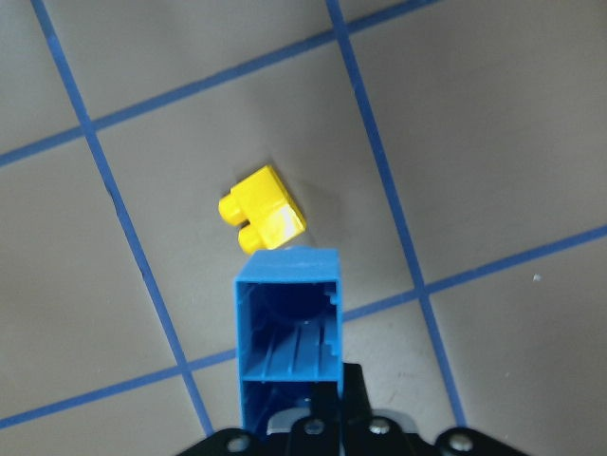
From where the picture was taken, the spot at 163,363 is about 17.4 inches away.
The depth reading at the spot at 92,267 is 17.0 inches.
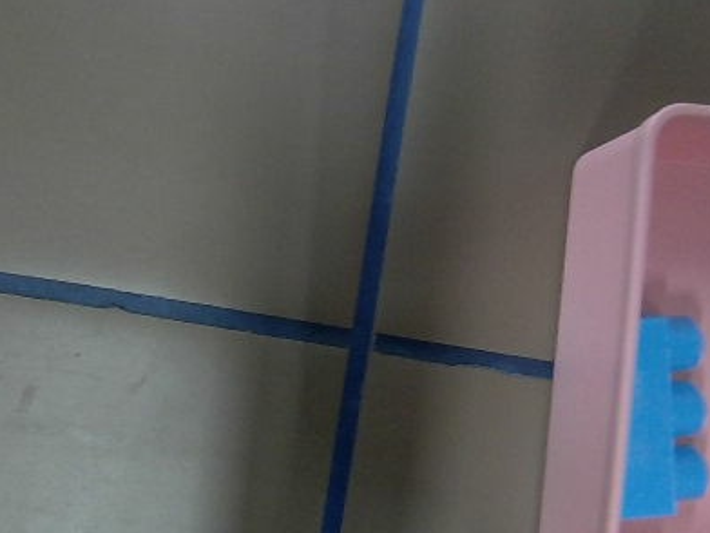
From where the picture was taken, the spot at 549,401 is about 16.5 inches away.
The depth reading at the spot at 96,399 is 15.8 inches.
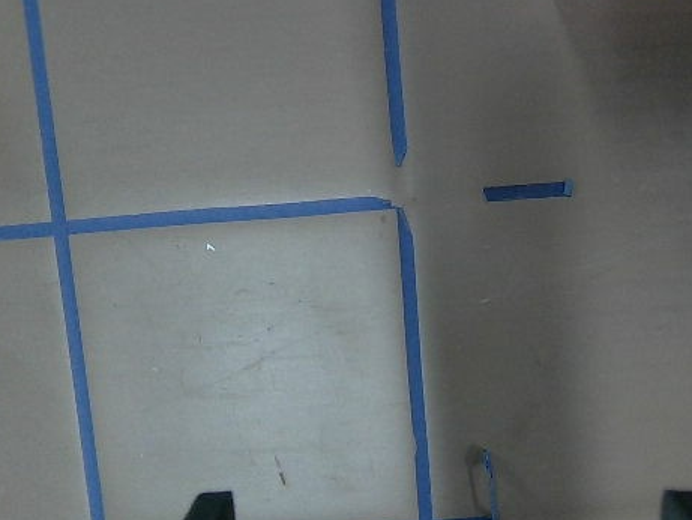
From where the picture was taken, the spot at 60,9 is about 19.0 inches away.
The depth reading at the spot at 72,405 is 20.5 inches.
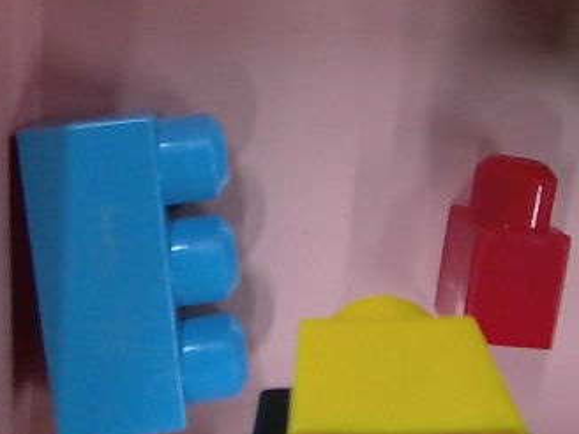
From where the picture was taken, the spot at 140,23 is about 10.5 inches away.
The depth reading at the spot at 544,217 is 10.4 inches.
